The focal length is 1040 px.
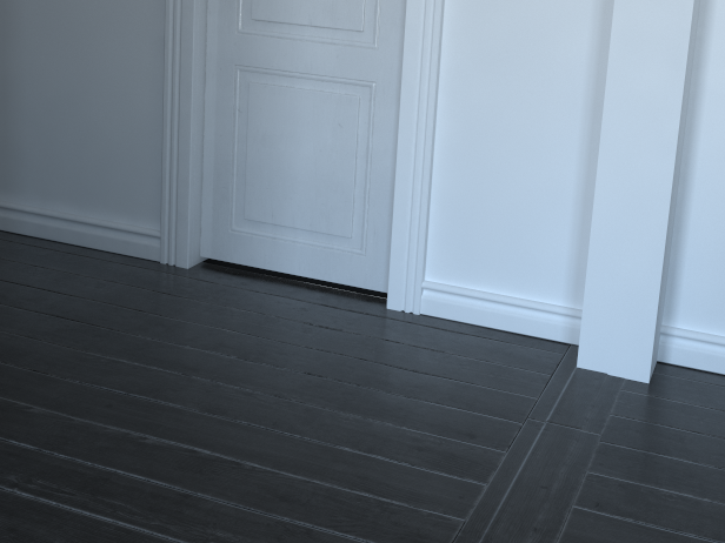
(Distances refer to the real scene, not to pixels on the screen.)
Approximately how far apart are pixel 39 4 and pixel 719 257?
263cm

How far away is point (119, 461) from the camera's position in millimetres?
2629

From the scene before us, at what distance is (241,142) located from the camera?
3798 mm

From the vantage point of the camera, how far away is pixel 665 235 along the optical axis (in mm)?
3014

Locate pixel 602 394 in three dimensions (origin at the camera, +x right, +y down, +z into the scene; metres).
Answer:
(0.70, 0.36, 3.08)

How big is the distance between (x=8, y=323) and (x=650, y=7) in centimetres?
219

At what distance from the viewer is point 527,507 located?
2496 mm

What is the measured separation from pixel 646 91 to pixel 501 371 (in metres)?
0.96

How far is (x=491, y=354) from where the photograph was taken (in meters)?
3.33

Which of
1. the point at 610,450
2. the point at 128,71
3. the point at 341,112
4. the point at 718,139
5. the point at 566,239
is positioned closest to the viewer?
the point at 610,450

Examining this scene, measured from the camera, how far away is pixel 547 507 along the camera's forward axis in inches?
98.7

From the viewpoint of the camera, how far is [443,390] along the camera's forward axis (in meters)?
3.06

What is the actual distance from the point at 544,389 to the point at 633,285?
410 millimetres

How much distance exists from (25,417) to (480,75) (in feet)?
5.48

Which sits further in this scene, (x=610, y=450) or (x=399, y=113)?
(x=399, y=113)

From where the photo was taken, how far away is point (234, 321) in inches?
137

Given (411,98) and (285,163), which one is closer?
(411,98)

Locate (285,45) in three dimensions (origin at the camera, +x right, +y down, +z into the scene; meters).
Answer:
(-0.27, -0.80, 3.61)

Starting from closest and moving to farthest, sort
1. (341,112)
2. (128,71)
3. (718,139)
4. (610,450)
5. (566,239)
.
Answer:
(610,450) < (718,139) < (566,239) < (341,112) < (128,71)

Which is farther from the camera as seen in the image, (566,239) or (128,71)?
(128,71)

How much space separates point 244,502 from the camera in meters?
2.48

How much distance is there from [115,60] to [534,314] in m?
1.79

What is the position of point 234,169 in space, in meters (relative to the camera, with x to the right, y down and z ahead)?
(-0.47, -0.38, 3.83)
